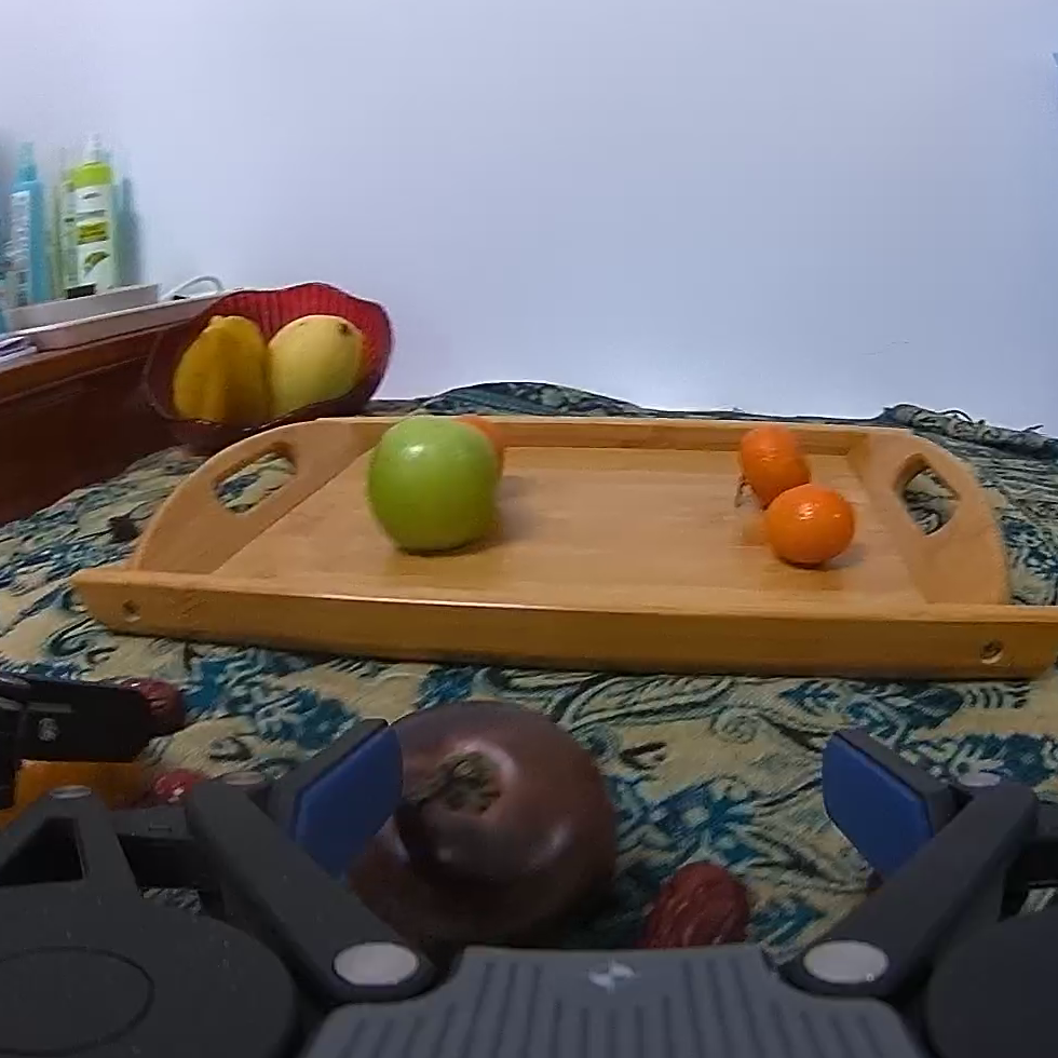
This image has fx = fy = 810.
How wide must the gripper open to fit around the green apple at pixel (x=433, y=484)?
A: 6 centimeters B: 3 centimeters

A

quick check: the dark purple round fruit at pixel (x=496, y=818) or the green apple at pixel (x=433, y=484) closer to cam?
A: the green apple B: the dark purple round fruit

B

